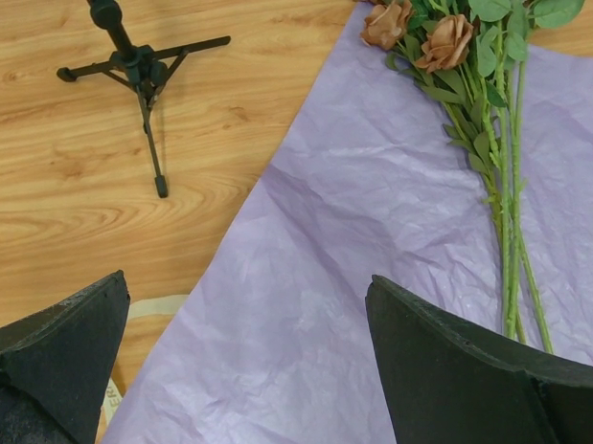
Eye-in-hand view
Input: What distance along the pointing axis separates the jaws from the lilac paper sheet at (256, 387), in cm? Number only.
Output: 2.4
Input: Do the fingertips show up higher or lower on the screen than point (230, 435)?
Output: higher
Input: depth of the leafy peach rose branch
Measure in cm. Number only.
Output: 35.3
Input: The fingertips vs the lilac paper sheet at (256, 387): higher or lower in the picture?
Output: higher
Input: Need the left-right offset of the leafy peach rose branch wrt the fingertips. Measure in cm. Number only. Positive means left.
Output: -18.0
